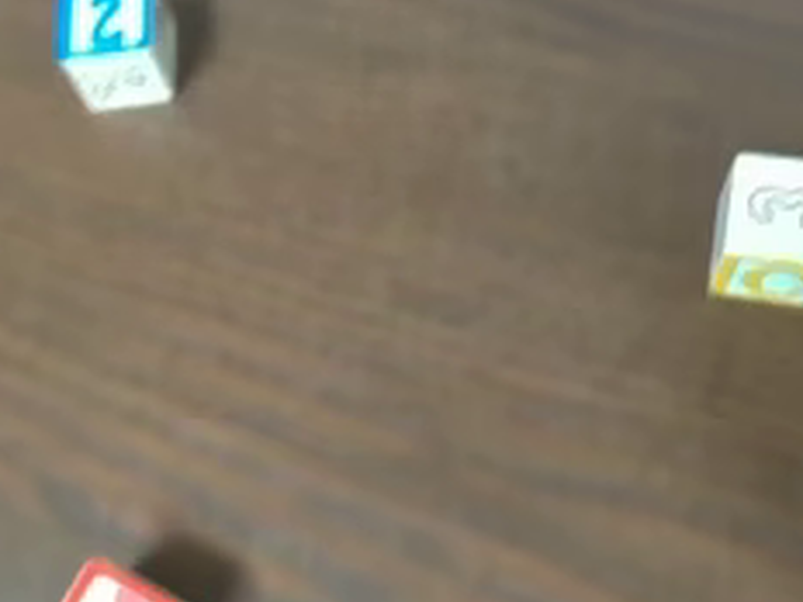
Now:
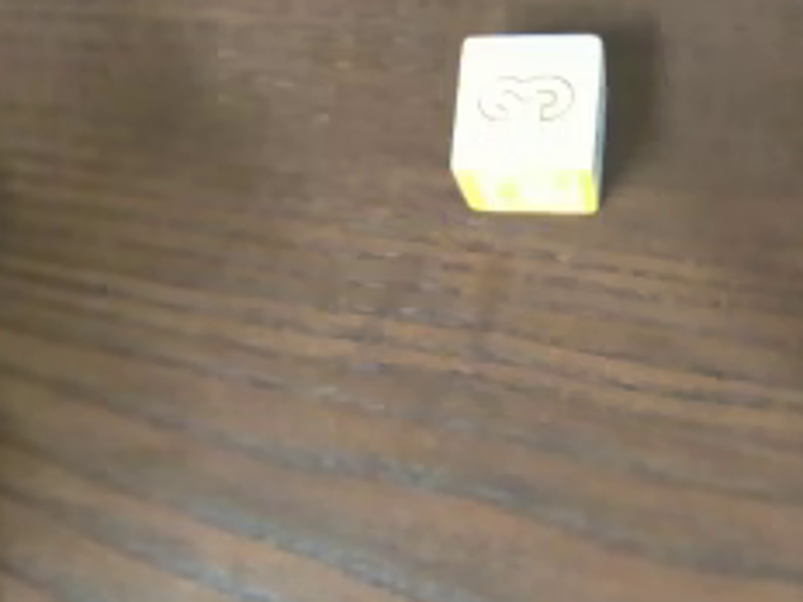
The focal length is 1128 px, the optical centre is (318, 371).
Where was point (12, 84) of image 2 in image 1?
[297, 138]
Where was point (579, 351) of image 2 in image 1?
[795, 417]
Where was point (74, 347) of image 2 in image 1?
[345, 366]
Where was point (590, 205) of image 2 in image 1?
out of view
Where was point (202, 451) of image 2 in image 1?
[460, 466]
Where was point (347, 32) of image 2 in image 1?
[604, 138]
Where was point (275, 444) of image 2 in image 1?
[527, 467]
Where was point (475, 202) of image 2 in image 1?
[718, 286]
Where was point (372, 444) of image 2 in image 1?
[614, 475]
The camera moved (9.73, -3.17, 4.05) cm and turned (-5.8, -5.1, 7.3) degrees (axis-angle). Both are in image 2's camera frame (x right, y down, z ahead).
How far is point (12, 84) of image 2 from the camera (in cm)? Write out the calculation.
Match in image 1: (297, 138)
Lens distortion: small
With the camera's turn undone = (297, 138) rotated by (5.8, 5.1, -7.3) degrees = (360, 14)
Shift in x = 360 - 12 = 348 px
Pixels from centre = 360 - 318 = 42 px
Depth = (focal length × move right - pixels from centre × move ahead) / shift = (1128 × 9.73 - 42 × 4.05) / 348 = (10975.44 - 170.1) / 348 = 10805.34 / 348 = 31.0 cm
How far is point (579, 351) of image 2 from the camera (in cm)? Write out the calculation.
Match in image 1: (795, 417)
Lens distortion: small
With the camera's turn undone = (795, 417) rotated by (5.8, 5.1, -7.3) degrees = (915, 232)
Shift in x = 915 - 579 = 336 px
Pixels from centre = 915 - 318 = 597 px
Depth = (focal length × move right - pixels from centre × move ahead) / shift = (1128 × 9.73 - 597 × 4.05) / 336 = (10975.44 - 2417.85) / 336 = 8557.59 / 336 = 25.5 cm
